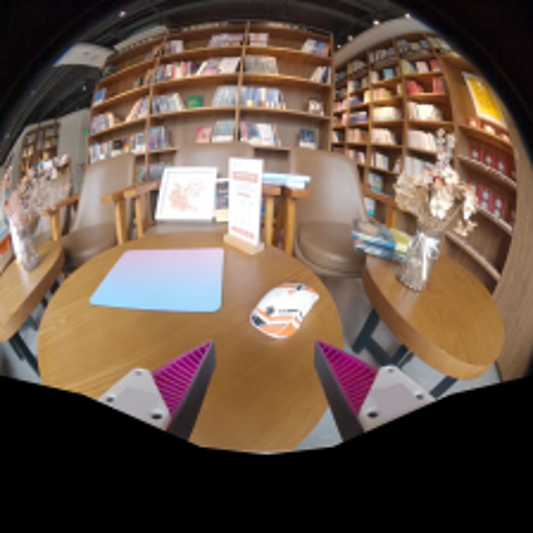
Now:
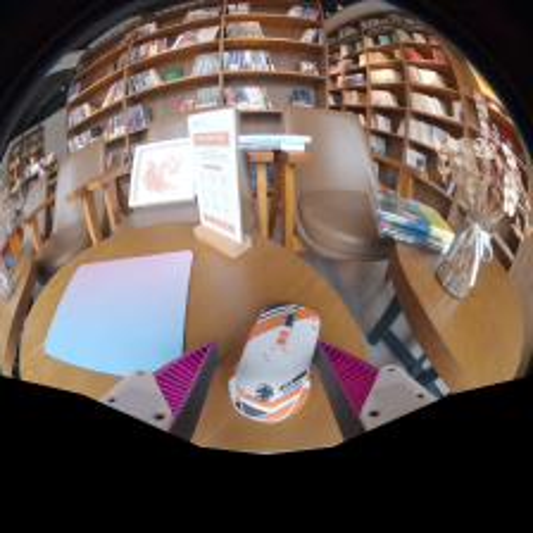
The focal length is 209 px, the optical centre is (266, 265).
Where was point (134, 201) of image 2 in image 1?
[160, 214]
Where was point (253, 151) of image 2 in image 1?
[265, 185]
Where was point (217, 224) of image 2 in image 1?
[241, 233]
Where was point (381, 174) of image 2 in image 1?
[378, 211]
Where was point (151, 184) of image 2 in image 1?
[175, 202]
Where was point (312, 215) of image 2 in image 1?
[308, 239]
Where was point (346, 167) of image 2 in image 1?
[339, 203]
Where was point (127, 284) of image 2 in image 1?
[175, 263]
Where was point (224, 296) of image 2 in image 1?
[246, 273]
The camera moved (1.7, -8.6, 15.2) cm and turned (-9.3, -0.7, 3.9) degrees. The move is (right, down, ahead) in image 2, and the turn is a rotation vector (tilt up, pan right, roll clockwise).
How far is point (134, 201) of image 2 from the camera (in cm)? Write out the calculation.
Same point in image 1: (160, 214)
Lens distortion: too large to triangulate
Estimated depth ~ 69.6 cm
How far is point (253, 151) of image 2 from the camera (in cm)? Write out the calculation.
Same point in image 1: (265, 185)
Lens distortion: too large to triangulate
Estimated depth ~ 54.1 cm
